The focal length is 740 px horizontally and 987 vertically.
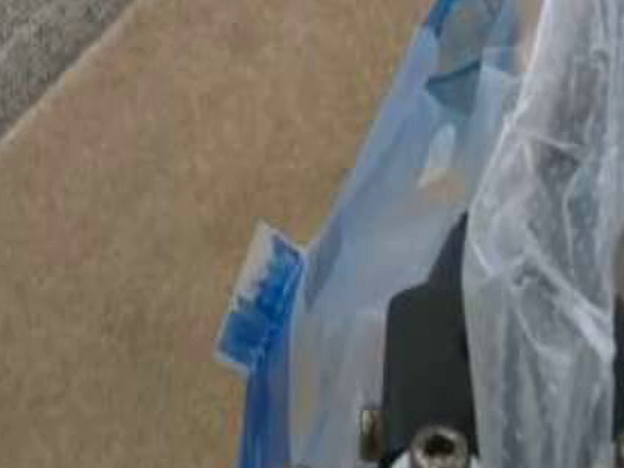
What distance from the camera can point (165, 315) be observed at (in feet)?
1.670

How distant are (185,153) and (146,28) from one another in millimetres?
92

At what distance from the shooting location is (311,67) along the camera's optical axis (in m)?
0.625

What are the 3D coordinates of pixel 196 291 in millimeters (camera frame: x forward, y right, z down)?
(521, -75, 30)

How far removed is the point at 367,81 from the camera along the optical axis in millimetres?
632

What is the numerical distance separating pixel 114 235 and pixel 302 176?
0.140 meters

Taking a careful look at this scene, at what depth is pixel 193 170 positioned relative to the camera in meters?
0.560

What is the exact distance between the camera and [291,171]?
578 mm

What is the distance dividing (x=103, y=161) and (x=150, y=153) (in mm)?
32

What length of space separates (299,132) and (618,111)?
48.8 centimetres

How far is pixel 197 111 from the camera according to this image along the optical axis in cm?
58.2

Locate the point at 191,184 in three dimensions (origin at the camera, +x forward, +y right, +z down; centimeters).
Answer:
(55.5, -8.3, -2.6)

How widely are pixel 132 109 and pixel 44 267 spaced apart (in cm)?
11.3

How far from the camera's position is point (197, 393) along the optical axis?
0.492 m

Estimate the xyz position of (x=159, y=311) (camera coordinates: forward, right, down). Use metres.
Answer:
(0.510, -0.097, 0.039)

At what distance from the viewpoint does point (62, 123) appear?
55.3cm

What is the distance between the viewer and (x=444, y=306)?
0.117m
